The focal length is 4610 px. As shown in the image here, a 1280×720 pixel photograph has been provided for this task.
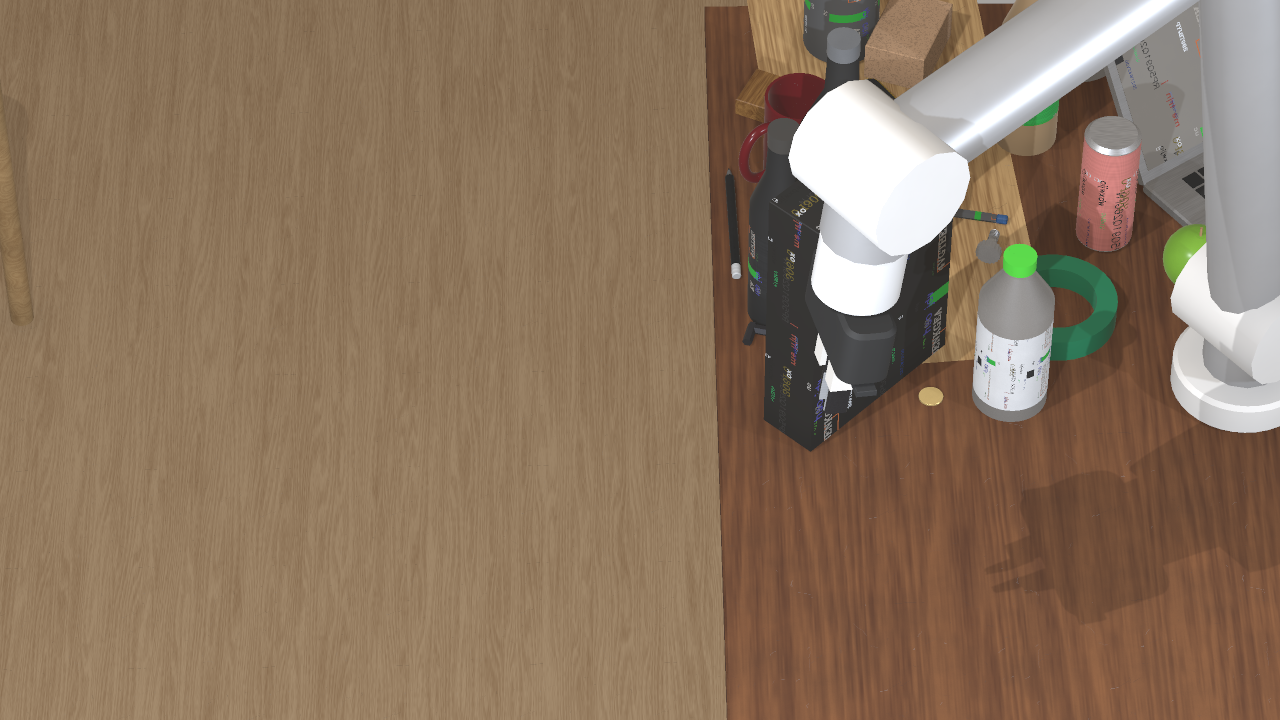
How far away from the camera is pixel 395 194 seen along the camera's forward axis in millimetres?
5694

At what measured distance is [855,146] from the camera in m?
3.576

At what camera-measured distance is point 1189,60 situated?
4.402 meters

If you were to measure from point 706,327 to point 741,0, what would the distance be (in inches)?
23.06

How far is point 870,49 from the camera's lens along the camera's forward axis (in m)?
4.487

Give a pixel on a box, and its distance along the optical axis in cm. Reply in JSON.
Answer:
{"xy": [908, 41], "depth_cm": 449.0}

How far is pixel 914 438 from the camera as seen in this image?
13.738ft

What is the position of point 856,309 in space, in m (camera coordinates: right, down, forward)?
(0.172, -0.040, 3.672)

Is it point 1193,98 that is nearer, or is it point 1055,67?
point 1055,67

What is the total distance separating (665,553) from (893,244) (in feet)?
5.676

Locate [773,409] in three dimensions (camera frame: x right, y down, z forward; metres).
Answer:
(0.121, 0.045, 4.181)

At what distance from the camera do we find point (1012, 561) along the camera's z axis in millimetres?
4086

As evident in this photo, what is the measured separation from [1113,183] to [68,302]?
5.630 ft

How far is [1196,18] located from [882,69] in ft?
1.030

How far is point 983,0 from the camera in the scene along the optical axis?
17.589 feet

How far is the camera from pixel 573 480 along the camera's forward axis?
211.28 inches

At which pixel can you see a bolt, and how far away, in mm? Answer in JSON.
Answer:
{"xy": [989, 248], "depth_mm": 4325}

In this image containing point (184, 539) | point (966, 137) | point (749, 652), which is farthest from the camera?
point (184, 539)

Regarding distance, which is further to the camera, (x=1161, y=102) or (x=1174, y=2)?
(x=1161, y=102)
